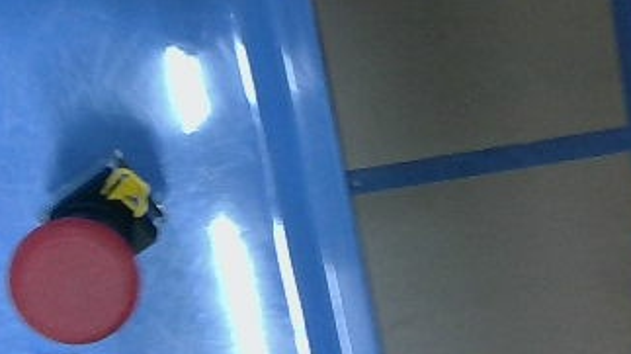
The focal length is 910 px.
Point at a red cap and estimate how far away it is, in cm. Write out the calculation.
Location: (71, 272)
Edges: (10, 280), (137, 280)
Size in pixels = 137 - 10 = 127 px
Actual size ≈ 3.8 cm
Depth = focal length · actual size / size in pixels = 910 · 3.8 / 127 = 27.2 cm
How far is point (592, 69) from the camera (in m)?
0.347
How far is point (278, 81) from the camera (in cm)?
31.4
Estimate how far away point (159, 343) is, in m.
0.345
